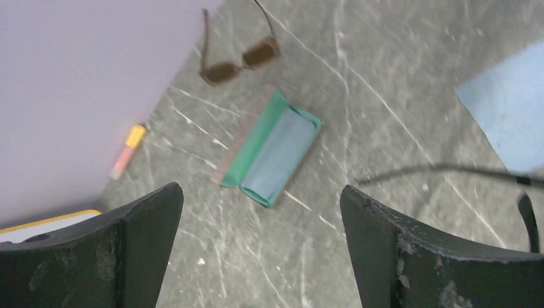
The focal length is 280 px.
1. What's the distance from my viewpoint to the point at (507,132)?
348 millimeters
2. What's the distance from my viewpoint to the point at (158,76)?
531 millimeters
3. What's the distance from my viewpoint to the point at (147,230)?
107 millimeters
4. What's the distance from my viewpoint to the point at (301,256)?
410 millimeters
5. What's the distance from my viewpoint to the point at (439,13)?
400 millimeters
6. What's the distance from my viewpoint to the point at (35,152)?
430 millimeters
